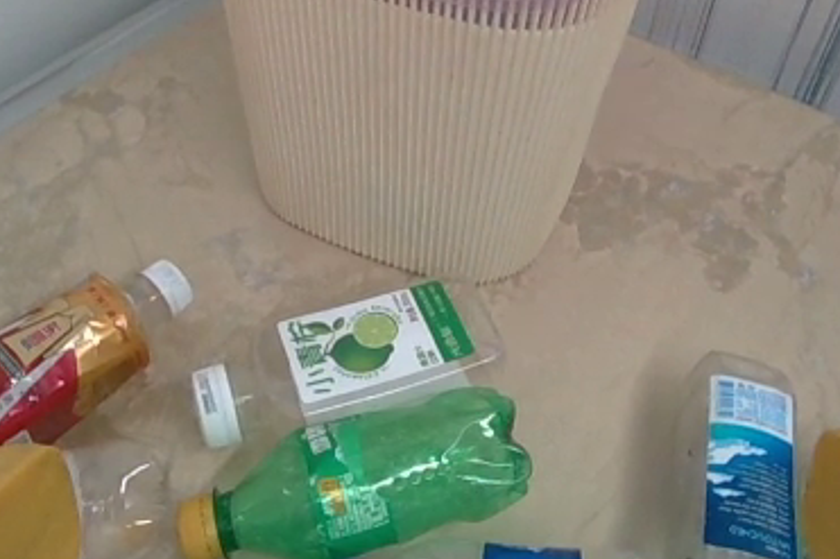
If the green bottle at 347,487 rolls and bumps the white cap at 159,272, does the white cap at 159,272 get pushed left or right as the camera sees it? -> left
Which side of the white cap at 159,272 would you tap to send it away from the middle of the picture, right or left? -> right
